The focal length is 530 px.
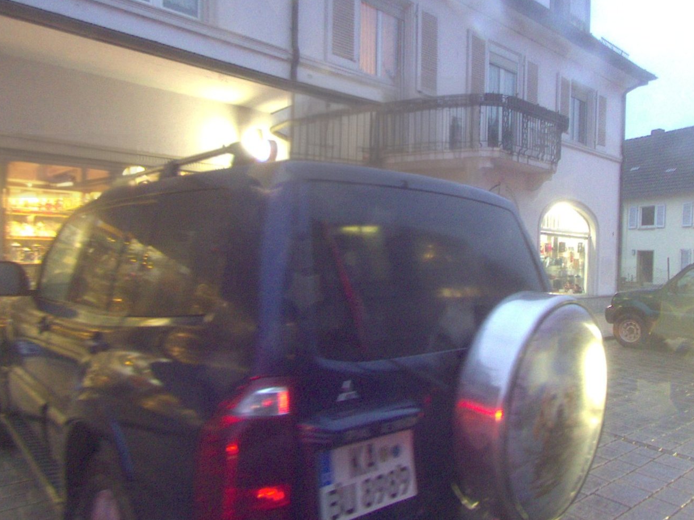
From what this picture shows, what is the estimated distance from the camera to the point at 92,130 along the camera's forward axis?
23.0 feet

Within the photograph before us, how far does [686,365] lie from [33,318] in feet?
27.6

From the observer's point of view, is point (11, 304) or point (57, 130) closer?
point (11, 304)

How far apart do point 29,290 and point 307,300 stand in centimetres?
221

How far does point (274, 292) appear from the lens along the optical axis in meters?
2.27

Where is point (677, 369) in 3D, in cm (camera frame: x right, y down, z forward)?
(488, 156, 734)

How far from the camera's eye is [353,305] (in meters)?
2.39

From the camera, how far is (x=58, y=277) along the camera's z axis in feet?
12.1

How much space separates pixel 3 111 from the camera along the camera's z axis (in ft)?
21.3

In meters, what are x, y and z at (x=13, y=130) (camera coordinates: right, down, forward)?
(-3.83, -1.44, 6.54)

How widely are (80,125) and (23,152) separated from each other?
0.69 meters

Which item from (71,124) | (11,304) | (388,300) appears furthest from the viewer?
(71,124)

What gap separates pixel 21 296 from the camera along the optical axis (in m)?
3.53

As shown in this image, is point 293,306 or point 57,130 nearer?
point 293,306

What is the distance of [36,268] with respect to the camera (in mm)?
3581

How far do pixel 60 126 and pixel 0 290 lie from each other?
4001 mm

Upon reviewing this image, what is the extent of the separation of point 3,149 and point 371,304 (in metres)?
5.65

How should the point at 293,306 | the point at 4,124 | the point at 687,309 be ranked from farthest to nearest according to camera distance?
1. the point at 687,309
2. the point at 4,124
3. the point at 293,306

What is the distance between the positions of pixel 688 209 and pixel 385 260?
101 ft

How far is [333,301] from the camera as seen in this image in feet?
7.74

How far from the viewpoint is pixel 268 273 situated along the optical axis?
2.34 meters

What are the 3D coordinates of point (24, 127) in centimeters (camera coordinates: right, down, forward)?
(-373, -148, 658)
